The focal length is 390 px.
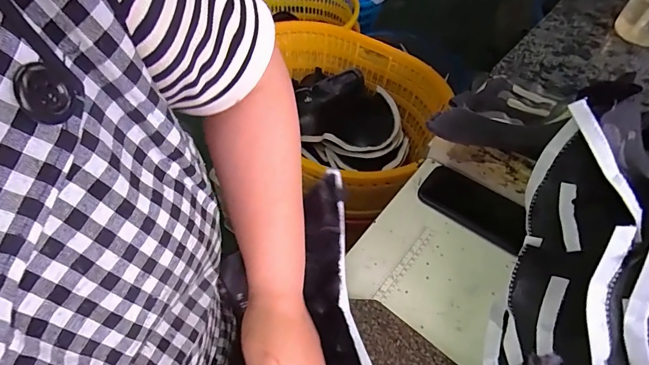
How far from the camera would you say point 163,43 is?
21.9 centimetres

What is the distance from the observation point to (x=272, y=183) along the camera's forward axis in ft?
1.130

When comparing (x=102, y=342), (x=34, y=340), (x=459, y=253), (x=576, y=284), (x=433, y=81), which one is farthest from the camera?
(x=433, y=81)

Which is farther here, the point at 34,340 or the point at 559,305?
the point at 559,305

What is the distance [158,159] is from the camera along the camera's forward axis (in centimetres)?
21.0

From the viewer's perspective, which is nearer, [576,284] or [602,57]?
[576,284]

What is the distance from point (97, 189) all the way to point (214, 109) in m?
0.144

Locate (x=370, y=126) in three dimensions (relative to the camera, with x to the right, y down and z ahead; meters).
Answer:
(0.120, -0.147, 1.020)

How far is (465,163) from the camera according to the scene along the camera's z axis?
61.5 cm

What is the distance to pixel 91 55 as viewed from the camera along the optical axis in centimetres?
16.7

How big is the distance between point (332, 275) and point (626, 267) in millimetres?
276

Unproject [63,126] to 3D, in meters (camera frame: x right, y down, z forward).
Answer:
(-0.106, -0.023, 0.159)

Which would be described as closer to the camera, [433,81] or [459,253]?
[459,253]

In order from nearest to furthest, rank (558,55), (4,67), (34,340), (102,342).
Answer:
(4,67) → (34,340) → (102,342) → (558,55)

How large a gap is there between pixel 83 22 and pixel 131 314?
0.139 m

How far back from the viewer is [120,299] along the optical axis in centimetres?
19.4

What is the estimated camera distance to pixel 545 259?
1.356 feet

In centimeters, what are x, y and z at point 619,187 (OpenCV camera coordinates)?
(26.5, 0.4, 35.1)

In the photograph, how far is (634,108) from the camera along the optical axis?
1.306ft

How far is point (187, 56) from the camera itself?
0.778 ft

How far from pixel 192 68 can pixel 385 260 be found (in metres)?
0.374

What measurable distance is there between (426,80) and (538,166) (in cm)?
60.6

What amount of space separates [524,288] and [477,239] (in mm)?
134
